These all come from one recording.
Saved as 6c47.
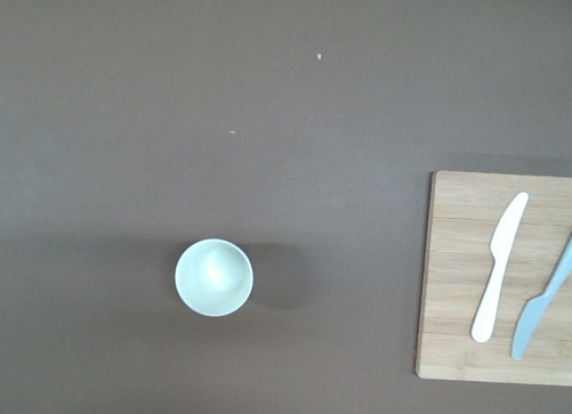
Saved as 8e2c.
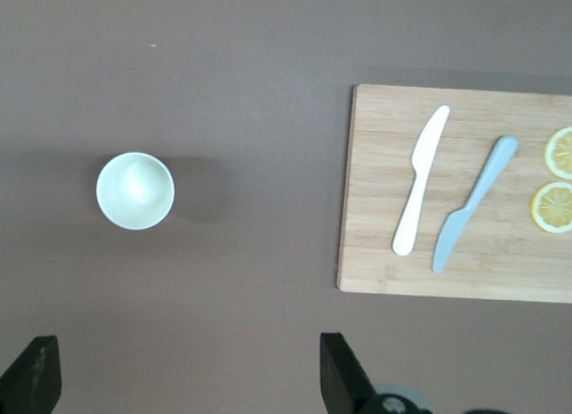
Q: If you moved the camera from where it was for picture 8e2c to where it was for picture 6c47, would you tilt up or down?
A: up
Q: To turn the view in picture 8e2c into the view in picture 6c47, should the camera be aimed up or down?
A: up
